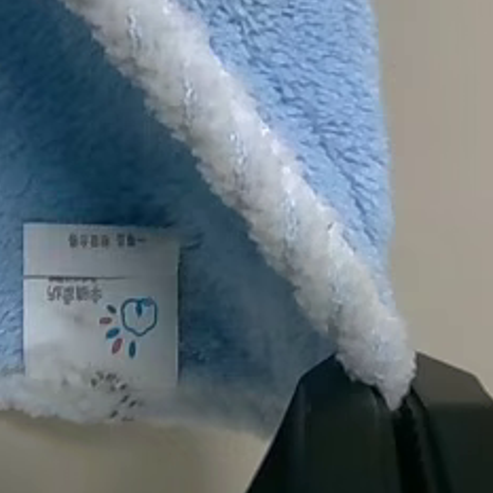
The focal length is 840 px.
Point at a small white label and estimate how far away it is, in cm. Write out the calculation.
Position in the image: (100, 299)
Endpoints: (100, 385), (102, 224)
Size in the image = √((102 − 100)² + (385 − 224)²) = 161 px
Actual size ≈ 2.2 cm
Distance = focal length × actual size / size in the image = 840 × 2.2 / 161 = 11.5 cm
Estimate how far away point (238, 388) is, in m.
0.12
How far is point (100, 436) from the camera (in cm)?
12.8
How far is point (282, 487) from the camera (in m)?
0.07
